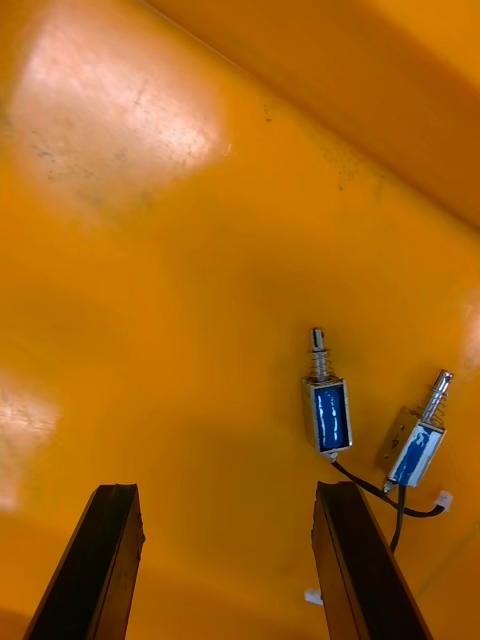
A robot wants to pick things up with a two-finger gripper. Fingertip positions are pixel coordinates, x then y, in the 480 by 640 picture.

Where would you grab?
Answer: [[359, 448], [435, 462]]

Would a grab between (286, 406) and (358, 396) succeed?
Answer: Yes

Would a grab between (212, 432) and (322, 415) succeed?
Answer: No

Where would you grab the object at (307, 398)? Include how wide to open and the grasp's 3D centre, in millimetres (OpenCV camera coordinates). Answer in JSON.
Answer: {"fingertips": [[277, 395], [365, 381]], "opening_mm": 39, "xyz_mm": [40, 34, 171]}

